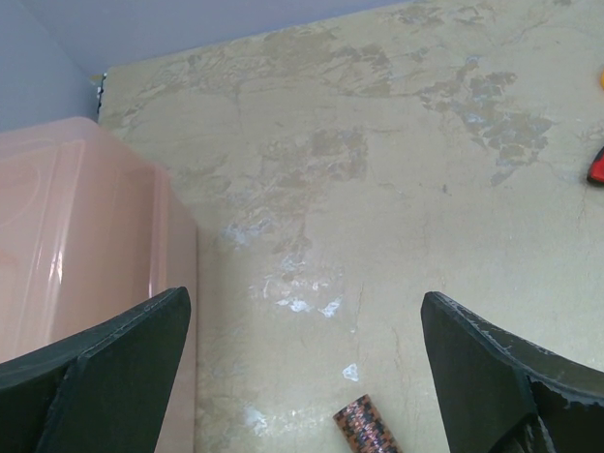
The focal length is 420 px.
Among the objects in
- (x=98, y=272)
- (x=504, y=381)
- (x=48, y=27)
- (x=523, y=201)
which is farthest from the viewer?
(x=48, y=27)

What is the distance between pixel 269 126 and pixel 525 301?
15.22 inches

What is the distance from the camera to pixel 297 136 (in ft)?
1.85

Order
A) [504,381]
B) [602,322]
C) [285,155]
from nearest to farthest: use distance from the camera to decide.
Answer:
[504,381] < [602,322] < [285,155]

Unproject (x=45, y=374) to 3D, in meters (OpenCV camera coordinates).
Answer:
(-0.046, 0.026, 0.076)

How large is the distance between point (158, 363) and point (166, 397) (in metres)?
0.01

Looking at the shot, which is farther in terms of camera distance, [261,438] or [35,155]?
[261,438]

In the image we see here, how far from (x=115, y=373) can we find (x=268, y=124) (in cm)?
51.8

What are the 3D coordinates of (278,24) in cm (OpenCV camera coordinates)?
(-3.6, -31.8, 65.9)

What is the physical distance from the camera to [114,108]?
66.3 centimetres

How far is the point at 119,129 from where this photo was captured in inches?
25.26

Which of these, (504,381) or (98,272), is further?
(98,272)

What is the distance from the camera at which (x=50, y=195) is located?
32.2 cm

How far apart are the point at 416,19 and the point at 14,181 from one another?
0.55 meters

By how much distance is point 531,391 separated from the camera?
6.9 centimetres

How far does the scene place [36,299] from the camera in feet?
0.94

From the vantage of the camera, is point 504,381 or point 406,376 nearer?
point 504,381

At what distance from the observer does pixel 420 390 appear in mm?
403

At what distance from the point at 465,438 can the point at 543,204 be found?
426mm

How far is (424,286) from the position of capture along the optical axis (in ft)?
1.45

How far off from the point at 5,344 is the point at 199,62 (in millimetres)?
514

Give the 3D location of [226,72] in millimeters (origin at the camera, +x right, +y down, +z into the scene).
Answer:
(-115, -236, 645)

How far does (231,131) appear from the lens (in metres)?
0.59
